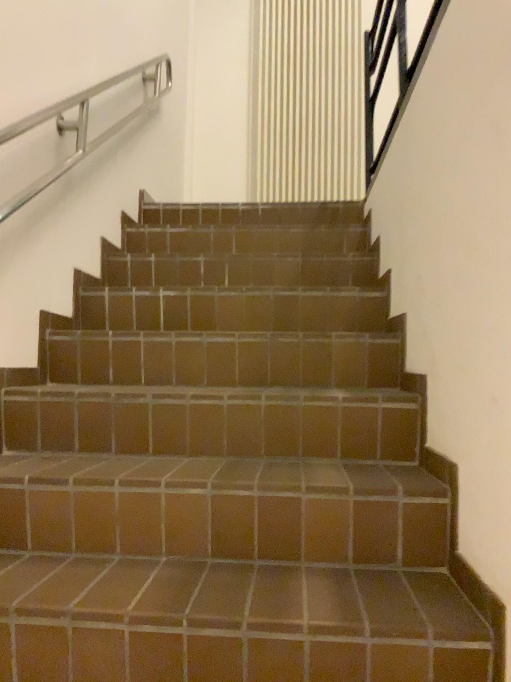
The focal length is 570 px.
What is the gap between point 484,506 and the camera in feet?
3.23

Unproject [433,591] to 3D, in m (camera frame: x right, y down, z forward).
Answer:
(0.35, 0.50, 1.12)

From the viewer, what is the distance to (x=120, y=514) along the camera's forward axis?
50.7 inches

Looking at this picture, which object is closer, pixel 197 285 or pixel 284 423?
pixel 284 423

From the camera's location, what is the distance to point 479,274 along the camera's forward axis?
104cm

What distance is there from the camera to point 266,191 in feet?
13.3

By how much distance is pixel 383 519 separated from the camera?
1.24 m

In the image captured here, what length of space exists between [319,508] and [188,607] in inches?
13.9

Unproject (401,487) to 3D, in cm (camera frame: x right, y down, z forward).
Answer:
(32, 34, 125)

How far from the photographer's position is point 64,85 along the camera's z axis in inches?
77.7

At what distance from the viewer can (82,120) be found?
6.90ft

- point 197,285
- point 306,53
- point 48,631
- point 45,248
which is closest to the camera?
point 48,631

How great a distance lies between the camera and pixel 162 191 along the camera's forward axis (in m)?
3.31

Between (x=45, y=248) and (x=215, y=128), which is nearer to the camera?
(x=45, y=248)

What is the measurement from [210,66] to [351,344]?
3221 millimetres

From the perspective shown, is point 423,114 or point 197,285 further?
point 197,285

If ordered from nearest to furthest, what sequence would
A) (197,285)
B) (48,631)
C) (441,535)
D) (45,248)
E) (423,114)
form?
(48,631)
(441,535)
(423,114)
(45,248)
(197,285)

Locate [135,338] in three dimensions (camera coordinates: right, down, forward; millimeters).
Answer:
(-391, 16, 1875)

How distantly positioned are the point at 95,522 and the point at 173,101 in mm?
3013

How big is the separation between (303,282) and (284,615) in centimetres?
133

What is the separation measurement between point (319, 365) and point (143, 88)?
6.19 feet

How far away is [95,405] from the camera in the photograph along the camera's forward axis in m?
1.59

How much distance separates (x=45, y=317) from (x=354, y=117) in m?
2.92
